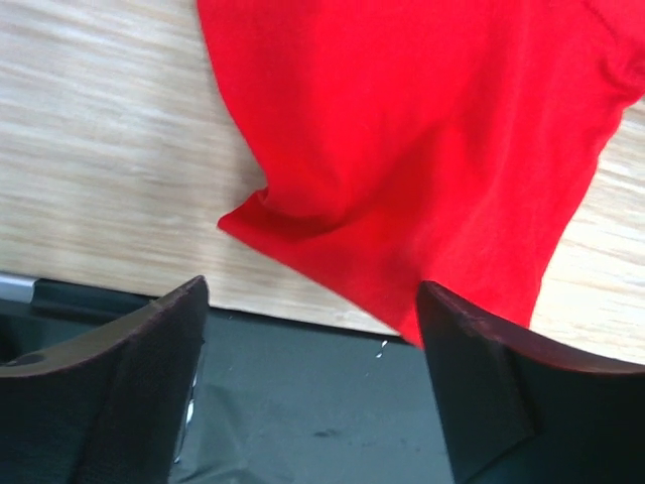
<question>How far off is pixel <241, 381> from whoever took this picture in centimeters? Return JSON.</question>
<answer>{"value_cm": 18.8}</answer>
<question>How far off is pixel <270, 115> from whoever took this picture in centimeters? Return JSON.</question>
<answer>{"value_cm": 15.2}</answer>
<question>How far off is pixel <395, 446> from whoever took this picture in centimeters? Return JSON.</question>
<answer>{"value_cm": 21.1}</answer>
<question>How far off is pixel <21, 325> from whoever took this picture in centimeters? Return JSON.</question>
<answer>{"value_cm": 16.2}</answer>
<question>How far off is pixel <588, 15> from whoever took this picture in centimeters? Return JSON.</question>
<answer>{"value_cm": 15.6}</answer>
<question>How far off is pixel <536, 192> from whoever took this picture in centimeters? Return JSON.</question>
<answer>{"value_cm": 17.4}</answer>
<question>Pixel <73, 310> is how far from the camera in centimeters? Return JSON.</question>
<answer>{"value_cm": 16.5}</answer>
